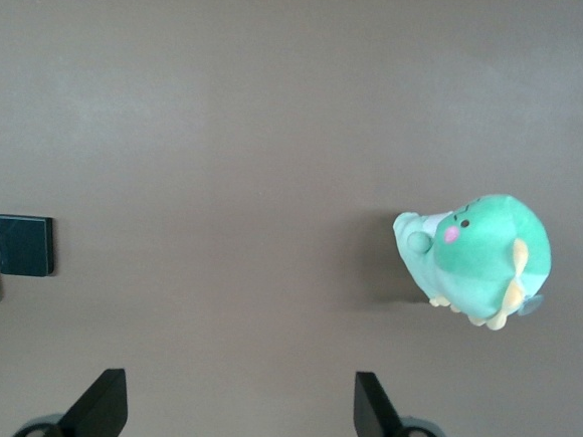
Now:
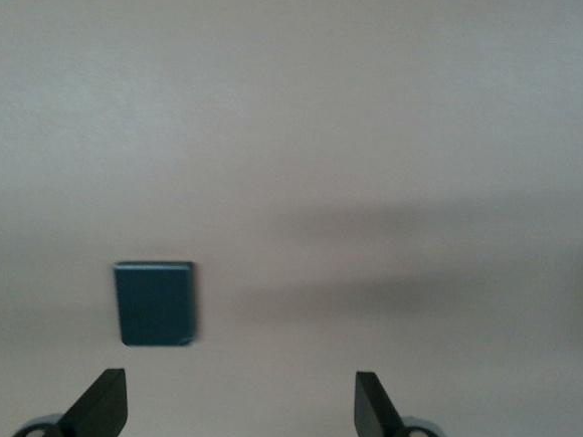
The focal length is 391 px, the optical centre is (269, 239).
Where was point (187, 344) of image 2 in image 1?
[45, 275]
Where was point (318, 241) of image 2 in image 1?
[137, 208]
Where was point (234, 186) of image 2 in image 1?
[80, 166]
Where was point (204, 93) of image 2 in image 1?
[59, 103]
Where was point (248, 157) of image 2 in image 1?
[89, 147]
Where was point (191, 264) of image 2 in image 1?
[50, 219]
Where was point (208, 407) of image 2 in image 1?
[64, 325]
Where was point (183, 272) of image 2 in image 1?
[42, 223]
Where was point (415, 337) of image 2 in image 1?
[208, 281]
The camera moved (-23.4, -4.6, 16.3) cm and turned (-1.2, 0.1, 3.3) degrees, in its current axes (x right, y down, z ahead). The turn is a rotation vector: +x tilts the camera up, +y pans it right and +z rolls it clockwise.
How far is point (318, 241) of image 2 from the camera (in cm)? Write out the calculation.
Same point in image 1: (137, 208)
Lens distortion: small
Without the rotation = (137, 208) rotated by (1.2, -0.1, -3.3) degrees = (134, 207)
Parallax in x = 134 - 318 = -184 px
Pixels from centre = 134 - 269 = -135 px
Depth = (focal length * move right - pixels from centre * move ahead) / parallax = (391 * (-23.4) - (-135) * 16.3) / (-184) = (-9149.4 - (-2200.5)) / (-184) = -6948.9 / (-184) = 37.8 cm
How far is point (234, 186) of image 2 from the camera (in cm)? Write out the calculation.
Same point in image 1: (80, 166)
Lens distortion: small
Without the rotation = (80, 166) rotated by (1.2, -0.1, -3.3) degrees = (74, 169)
Parallax in x = 74 - 234 = -160 px
Pixels from centre = 74 - 269 = -195 px
Depth = (focal length * move right - pixels from centre * move ahead) / parallax = (391 * (-23.4) - (-195) * 16.3) / (-160) = (-9149.4 - (-3178.5)) / (-160) = -5970.9 / (-160) = 37.3 cm
